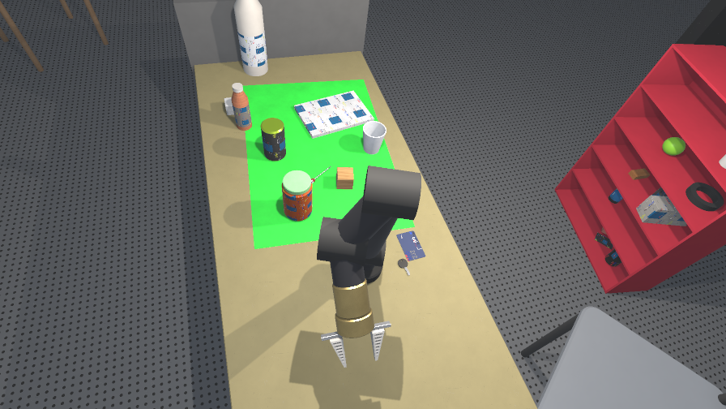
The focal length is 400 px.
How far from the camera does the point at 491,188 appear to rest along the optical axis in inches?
80.63

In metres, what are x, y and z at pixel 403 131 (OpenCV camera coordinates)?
(0.231, -0.414, 2.229)

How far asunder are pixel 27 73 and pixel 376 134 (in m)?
2.151

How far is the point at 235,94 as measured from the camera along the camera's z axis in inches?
45.98

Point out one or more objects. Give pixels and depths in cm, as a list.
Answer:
- cube [344, 178]: 114.0 cm
- card [411, 246]: 108.6 cm
- book [333, 114]: 134.5 cm
- can [273, 139]: 113.1 cm

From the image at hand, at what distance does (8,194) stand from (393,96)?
1952 millimetres

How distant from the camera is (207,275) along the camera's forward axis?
1608 millimetres

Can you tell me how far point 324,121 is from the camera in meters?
1.319

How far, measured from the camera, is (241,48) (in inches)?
53.42

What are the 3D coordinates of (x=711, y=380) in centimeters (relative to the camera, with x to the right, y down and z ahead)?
(139.2, 70.2, 158.1)

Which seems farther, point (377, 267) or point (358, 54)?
point (358, 54)

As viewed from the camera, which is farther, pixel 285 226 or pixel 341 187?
pixel 341 187

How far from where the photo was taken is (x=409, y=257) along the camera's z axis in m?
1.064

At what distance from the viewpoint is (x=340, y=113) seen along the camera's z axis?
1.351 metres

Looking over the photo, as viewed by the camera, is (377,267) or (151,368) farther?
(151,368)

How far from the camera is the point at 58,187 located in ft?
5.820

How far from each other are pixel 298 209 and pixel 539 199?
147.1 cm

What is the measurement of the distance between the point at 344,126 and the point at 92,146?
1.398 meters
